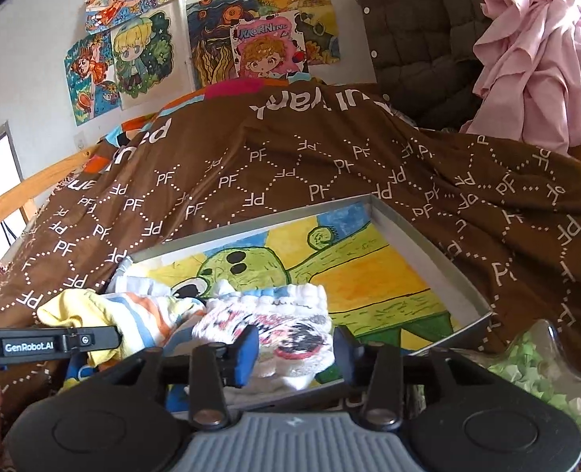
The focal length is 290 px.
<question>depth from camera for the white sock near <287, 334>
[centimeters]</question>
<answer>19.6</answer>
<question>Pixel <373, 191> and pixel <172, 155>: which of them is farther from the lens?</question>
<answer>pixel <172, 155></answer>
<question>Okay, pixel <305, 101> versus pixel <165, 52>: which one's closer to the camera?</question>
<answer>pixel <305, 101></answer>
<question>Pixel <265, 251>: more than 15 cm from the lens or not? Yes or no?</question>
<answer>Yes</answer>
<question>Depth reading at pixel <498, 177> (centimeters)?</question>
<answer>31.7</answer>
